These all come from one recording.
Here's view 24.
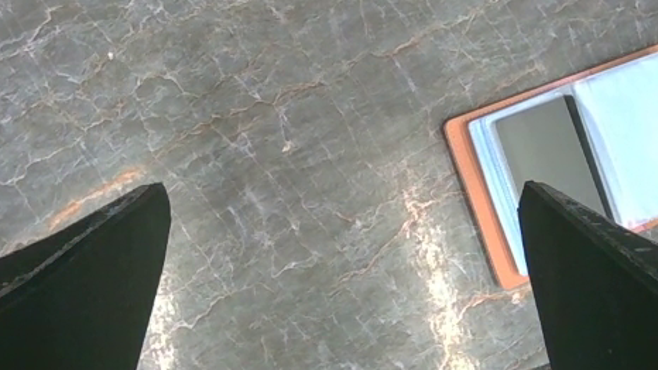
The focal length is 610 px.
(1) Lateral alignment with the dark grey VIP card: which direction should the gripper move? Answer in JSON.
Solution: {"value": "right"}
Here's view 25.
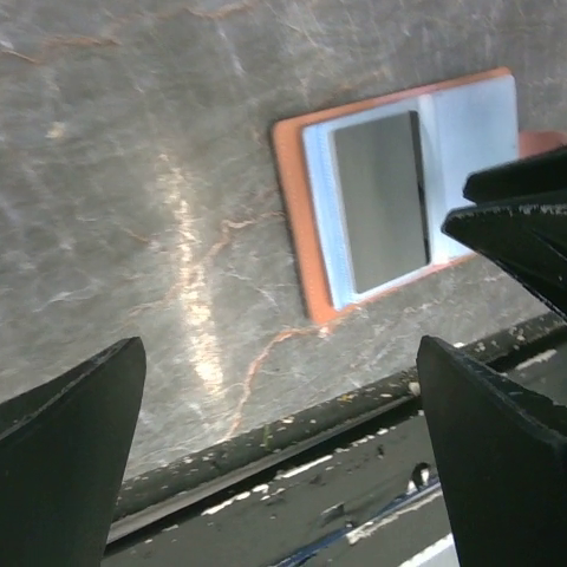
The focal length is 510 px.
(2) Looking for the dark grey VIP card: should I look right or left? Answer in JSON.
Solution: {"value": "right"}
